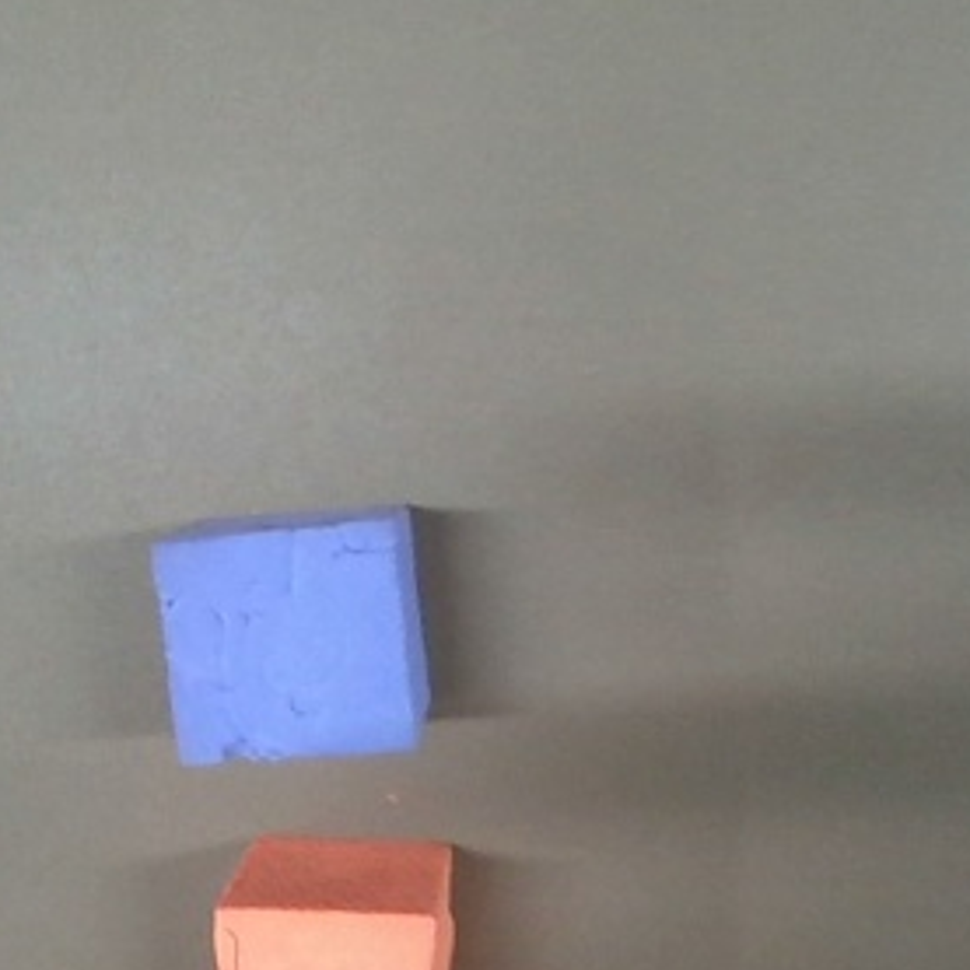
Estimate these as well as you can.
depth of the purple-blue cube
Tell me briefly. It may not be in the frame, in which case answer 'N/A'. Answer: Maybe 0.344 m.
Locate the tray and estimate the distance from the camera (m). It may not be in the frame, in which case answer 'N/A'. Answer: N/A
